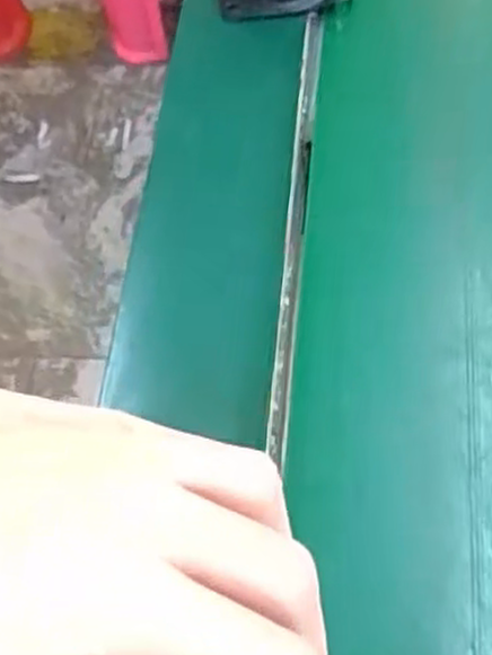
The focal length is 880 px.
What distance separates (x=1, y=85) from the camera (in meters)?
1.307

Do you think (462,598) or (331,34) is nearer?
(462,598)

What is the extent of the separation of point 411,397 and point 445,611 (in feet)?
0.191

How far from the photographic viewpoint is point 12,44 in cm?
133.1

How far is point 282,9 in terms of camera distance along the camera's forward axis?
12.54 inches

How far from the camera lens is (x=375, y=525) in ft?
0.801

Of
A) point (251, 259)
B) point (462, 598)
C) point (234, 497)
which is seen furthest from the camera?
point (251, 259)

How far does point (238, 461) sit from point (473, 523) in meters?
0.071

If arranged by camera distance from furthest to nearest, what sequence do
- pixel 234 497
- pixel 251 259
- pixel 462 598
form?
pixel 251 259 > pixel 462 598 > pixel 234 497

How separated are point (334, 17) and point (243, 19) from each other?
0.035 metres

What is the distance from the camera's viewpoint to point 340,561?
9.57 inches

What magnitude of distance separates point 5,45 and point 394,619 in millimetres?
1264

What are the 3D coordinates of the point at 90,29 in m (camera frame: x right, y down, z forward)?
(-0.251, -0.480, 1.397)

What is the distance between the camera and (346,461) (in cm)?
25.4

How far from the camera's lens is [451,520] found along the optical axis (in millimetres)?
237

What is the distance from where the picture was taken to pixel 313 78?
0.311m

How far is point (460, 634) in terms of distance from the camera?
0.226m

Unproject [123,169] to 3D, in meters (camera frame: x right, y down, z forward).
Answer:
(-0.167, -0.216, 1.201)

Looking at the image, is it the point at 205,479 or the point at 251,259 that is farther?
the point at 251,259

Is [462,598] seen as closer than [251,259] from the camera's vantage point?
Yes

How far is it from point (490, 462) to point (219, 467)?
0.265ft

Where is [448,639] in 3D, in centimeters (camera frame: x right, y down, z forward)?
(5.1, 7.8, 22.7)
